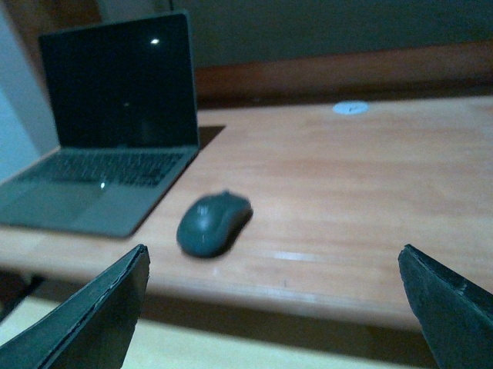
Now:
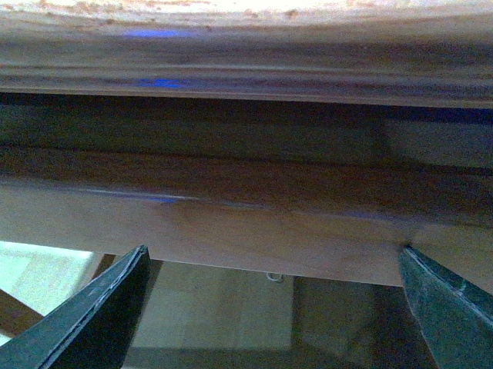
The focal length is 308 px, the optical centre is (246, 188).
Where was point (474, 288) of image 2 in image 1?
on the gripper
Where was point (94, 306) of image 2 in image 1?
on the gripper
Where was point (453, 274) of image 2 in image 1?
on the gripper
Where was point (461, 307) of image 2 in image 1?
on the gripper
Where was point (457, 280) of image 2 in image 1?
on the gripper
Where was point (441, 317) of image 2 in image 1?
on the gripper
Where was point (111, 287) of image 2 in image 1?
on the gripper
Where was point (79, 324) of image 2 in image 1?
on the gripper
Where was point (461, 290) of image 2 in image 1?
on the gripper
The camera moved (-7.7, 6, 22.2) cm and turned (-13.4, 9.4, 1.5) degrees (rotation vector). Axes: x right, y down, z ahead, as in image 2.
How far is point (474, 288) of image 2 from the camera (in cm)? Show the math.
Same point in image 1: it moves with the camera, so can't triangulate
Estimated depth ≈ 7.7 cm
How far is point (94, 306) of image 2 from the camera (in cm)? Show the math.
Same point in image 1: it moves with the camera, so can't triangulate
Estimated depth ≈ 7.1 cm
